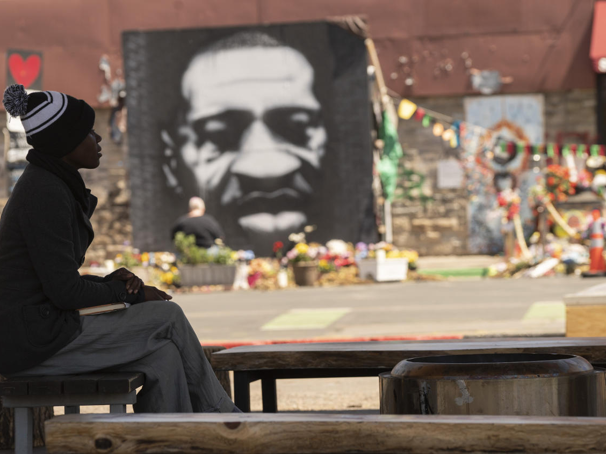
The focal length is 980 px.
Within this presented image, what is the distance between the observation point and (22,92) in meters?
3.27

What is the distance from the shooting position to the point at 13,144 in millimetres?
26652

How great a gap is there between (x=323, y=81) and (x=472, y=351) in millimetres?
17241

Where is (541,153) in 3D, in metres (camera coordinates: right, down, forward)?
(6.01, -1.85, 24.86)

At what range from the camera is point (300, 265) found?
17250 mm

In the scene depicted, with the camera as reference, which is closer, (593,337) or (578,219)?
(593,337)

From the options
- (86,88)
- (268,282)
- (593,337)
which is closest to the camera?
(593,337)

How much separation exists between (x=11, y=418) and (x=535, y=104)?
72.4 ft

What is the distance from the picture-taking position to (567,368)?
3.05 meters

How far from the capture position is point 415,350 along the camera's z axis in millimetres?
4025

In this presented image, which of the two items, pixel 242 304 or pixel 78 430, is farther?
pixel 242 304

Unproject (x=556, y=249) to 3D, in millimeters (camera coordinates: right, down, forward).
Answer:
(4570, 412, 17815)

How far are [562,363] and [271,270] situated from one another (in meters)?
14.9

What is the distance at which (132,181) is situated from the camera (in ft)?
70.9

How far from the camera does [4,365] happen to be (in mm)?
3162

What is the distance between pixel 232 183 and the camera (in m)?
21.5

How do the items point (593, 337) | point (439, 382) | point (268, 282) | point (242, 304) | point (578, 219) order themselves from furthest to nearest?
point (578, 219) > point (268, 282) > point (242, 304) > point (593, 337) > point (439, 382)

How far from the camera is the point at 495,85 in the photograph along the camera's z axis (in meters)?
24.9

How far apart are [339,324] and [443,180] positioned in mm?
15548

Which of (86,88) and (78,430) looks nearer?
(78,430)

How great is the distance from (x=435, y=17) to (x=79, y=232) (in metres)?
22.9

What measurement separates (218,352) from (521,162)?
21.8 metres

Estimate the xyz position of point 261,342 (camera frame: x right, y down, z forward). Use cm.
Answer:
(-34, 96, 818)
